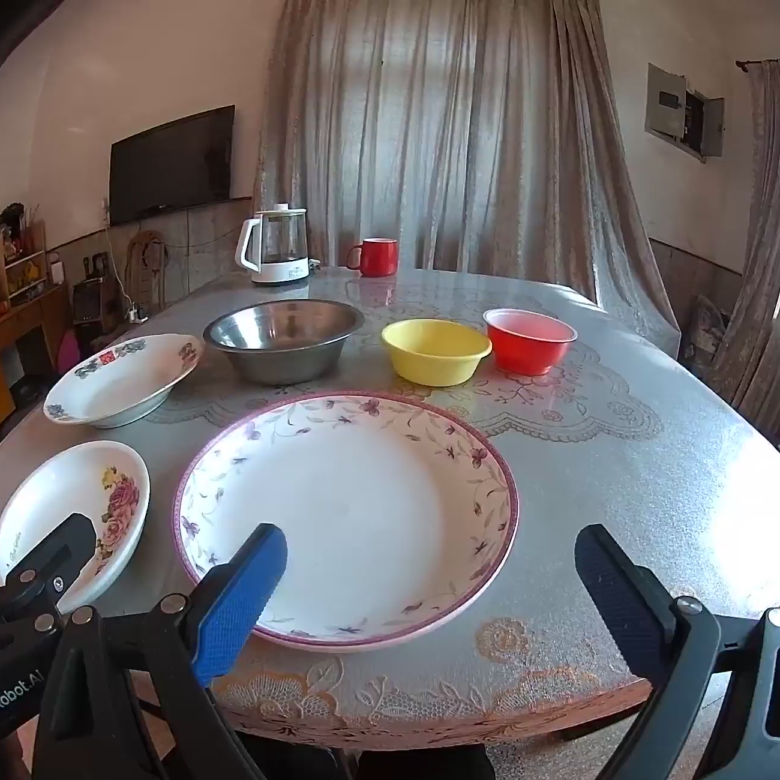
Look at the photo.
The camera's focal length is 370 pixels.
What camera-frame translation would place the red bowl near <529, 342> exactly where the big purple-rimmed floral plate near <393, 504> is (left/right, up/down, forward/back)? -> left 129 mm, down 135 mm and back 152 mm
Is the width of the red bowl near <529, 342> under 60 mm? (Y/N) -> N
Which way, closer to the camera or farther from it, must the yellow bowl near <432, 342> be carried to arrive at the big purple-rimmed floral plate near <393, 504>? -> closer
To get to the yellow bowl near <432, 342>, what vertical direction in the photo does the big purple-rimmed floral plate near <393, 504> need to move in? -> up
